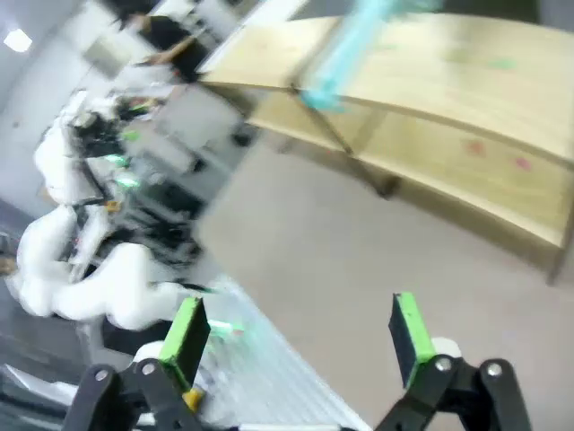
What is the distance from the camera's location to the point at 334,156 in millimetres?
854

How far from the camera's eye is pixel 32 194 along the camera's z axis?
14.659 feet

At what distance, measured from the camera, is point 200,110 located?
3667 mm

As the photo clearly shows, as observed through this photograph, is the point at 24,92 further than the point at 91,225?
Yes

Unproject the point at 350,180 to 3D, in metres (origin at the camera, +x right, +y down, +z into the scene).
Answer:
(0.157, -0.102, 0.784)

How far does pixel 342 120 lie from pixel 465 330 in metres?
0.48

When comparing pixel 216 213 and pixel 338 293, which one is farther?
pixel 216 213

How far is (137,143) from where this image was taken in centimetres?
201.3

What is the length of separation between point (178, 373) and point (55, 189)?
30.62 inches

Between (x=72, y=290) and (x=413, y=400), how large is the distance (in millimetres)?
1017

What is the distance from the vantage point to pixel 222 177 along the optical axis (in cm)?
274.9

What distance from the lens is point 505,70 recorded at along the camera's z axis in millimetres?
265

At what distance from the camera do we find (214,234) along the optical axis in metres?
1.03

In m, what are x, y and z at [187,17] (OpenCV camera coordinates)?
(-1.248, -2.584, 3.384)

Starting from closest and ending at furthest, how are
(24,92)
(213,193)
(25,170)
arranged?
(213,193), (24,92), (25,170)

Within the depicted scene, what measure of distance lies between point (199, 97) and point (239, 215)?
347.3 centimetres

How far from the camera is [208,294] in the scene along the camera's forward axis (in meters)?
1.01
